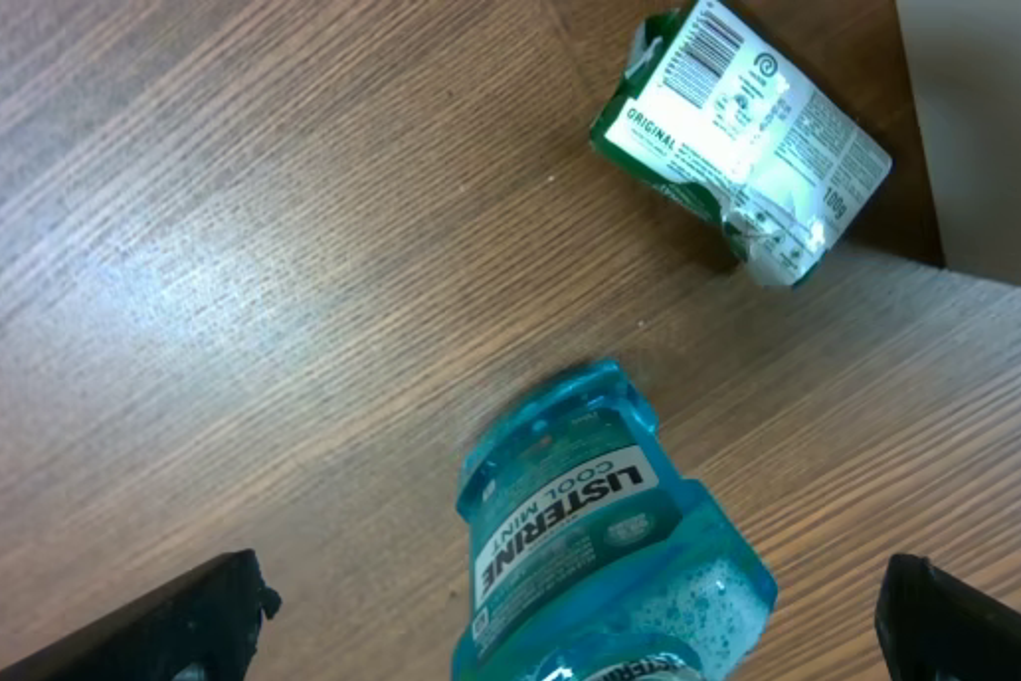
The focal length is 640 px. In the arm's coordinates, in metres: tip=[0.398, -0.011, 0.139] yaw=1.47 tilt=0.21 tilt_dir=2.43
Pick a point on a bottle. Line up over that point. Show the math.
Bottle: pixel (582, 555)
Spot straight below the gripper: (522, 332)
Error right in the image ~ 0.008 m
Error up in the image ~ -0.020 m
Image right, in the arm's axes = (cos(yaw), sin(yaw)) = (cos(1.47), sin(1.47)) = (0.101, 0.995)
Image up, in the arm's axes = (-sin(yaw), cos(yaw)) = (-0.995, 0.101)
Move = error right * image right + error up * image up = 0.008 * (0.101, 0.995) + (-0.020) * (-0.995, 0.101) = (0.021, 0.006) m
Target = tip + move = (0.398, -0.011) + (0.021, 0.006) = (0.419, -0.005) m
Length of the move = sqrt(0.021**2 + 0.006**2) = 0.022 m
Lined up before the move (within 0.02 m)? 0.022 >= 0.02, so no
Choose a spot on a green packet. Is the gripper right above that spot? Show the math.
Green packet: pixel (748, 139)
Spot straight below the gripper: (522, 332)
Error right in the image ~ 0.069 m
Error up in the image ~ 0.068 m
Image right, in the arm's axes = (cos(yaw), sin(yaw)) = (cos(1.47), sin(1.47)) = (0.101, 0.995)
Image up, in the arm's axes = (-sin(yaw), cos(yaw)) = (-0.995, 0.101)
Move = error right * image right + error up * image up = 0.069 * (0.101, 0.995) + 0.068 * (-0.995, 0.101) = (-0.061, 0.076) m
Target = tip + move = (0.398, -0.011) + (-0.061, 0.076) = (0.337, 0.065) m
Length of the move = sqrt((-0.061)**2 + 0.076**2) = 0.097 m
Lined up (within 0.02 m)? 0.097 >= 0.02, so no
